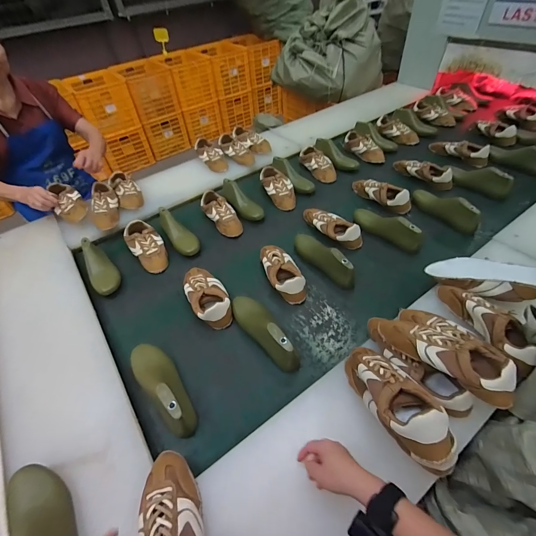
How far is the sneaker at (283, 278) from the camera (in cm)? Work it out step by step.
Opposite edges: (265, 246), (301, 303)
Real span across the view ≈ 19.7 cm
Span in pixels = √((301 − 265)² + (303 − 246)²) = 67 px
Focal length ≈ 300 px
Distance from the camera = focal length × real span / span in pixels = 300 × 19.7 / 67 = 88.2 cm
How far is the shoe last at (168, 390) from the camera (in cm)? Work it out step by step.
Opposite edges: (136, 345), (194, 432)
Real span across the view ≈ 22.4 cm
Span in pixels = √((194 − 136)² + (432 − 345)²) = 105 px
Distance from the camera = focal length × real span / span in pixels = 300 × 22.4 / 105 = 64.0 cm
